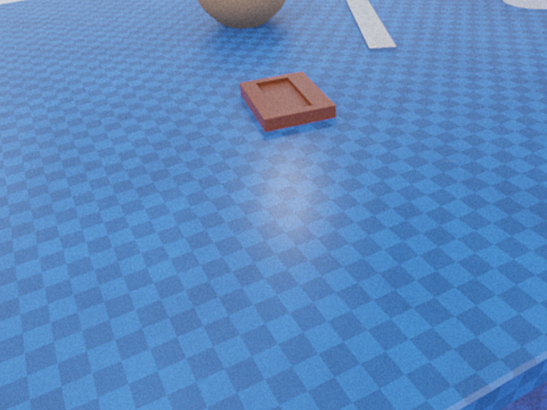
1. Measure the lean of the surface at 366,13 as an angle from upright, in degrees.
90°
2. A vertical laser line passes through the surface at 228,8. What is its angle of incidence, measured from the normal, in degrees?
68°
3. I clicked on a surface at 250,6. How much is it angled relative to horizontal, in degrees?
69°
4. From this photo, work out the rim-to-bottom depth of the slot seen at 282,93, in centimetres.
0.4 cm
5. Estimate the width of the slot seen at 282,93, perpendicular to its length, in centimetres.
3.0 cm
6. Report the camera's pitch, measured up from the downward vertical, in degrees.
52°
